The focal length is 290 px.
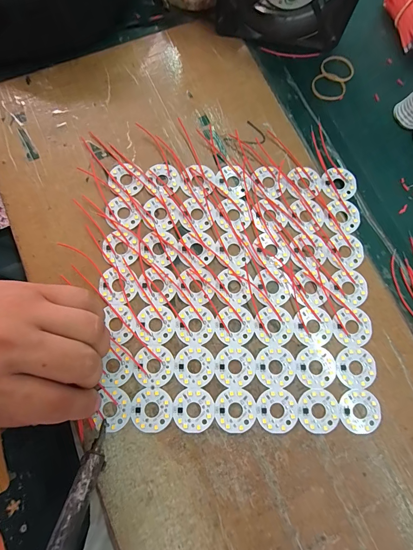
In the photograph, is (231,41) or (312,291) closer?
(312,291)

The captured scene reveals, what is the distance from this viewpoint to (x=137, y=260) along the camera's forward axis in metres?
0.233

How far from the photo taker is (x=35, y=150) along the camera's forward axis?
0.251 m

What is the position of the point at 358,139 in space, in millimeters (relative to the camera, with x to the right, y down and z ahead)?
(141, -125, 266)

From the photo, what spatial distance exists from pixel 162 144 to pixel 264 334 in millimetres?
186

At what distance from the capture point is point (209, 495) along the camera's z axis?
20.1 centimetres

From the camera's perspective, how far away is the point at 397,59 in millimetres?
284

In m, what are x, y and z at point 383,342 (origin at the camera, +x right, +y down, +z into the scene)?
(0.138, 0.052, 0.224)

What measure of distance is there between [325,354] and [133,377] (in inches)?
5.79

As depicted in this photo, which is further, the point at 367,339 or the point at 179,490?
the point at 367,339

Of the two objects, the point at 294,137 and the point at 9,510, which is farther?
the point at 294,137

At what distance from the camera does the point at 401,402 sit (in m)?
0.215

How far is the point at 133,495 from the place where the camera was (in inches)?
7.87

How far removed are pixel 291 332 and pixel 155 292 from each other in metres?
0.111

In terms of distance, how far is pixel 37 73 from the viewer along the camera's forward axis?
26.7 centimetres

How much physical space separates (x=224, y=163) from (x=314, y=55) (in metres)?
0.152

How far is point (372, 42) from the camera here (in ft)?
0.948

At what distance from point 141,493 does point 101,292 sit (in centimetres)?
14.6

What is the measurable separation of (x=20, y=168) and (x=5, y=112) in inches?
2.35

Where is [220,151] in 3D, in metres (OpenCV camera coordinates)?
(0.013, -0.110, 0.255)

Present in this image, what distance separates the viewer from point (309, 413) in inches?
8.28
